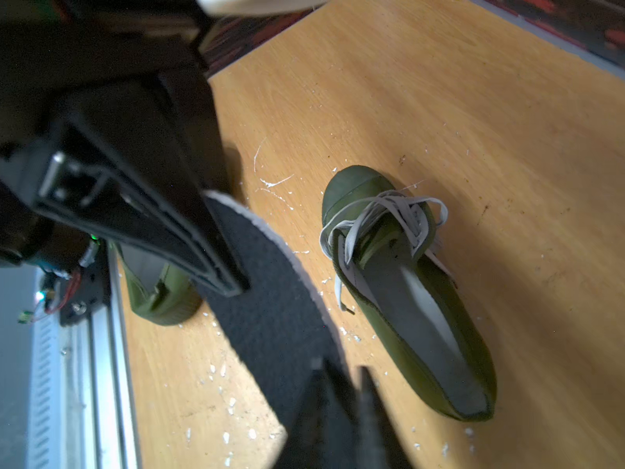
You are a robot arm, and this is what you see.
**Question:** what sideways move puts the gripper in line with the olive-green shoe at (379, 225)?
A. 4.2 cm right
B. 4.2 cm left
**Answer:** A.

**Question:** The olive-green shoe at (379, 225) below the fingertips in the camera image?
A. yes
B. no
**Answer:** B.

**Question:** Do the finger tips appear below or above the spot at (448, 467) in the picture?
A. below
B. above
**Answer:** B.

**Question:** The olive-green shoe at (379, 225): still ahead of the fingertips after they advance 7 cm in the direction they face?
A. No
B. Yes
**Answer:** B.

